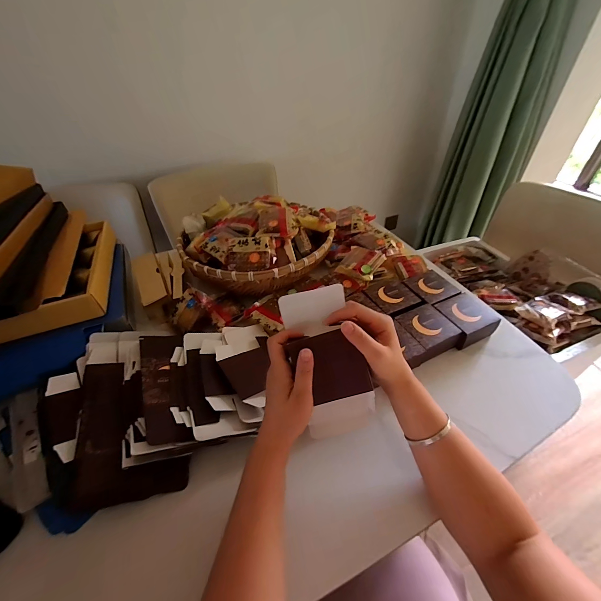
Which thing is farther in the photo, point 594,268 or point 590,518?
point 590,518

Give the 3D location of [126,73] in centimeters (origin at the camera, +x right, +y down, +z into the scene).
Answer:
(-65.4, -85.3, 112.7)

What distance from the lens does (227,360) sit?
1.621 ft

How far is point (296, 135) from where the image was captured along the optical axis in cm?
142.8

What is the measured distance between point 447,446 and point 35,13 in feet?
5.066

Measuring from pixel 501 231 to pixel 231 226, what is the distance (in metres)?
0.876

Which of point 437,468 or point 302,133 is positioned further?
point 302,133

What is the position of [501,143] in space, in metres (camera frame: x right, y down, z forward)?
(0.742, -0.579, 1.110)

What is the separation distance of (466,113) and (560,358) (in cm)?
99.4

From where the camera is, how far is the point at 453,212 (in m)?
1.287

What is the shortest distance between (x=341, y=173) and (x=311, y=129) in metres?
0.251

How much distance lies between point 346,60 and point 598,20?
0.814 meters

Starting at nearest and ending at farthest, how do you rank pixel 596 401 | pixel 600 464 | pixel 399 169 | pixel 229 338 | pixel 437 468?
pixel 437 468 < pixel 229 338 < pixel 600 464 < pixel 596 401 < pixel 399 169

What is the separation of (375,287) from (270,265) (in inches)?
8.70

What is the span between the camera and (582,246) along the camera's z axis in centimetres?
80.8

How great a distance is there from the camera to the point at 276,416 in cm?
34.1

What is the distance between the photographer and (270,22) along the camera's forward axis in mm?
1182

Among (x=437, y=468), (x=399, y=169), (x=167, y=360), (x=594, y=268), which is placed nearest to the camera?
(x=437, y=468)

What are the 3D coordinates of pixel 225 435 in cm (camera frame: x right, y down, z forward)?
(-10.5, 18.8, 41.2)

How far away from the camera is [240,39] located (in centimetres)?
119.7

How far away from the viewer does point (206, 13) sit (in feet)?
3.685

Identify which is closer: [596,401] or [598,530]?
[598,530]

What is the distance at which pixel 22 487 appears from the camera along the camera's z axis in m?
0.378
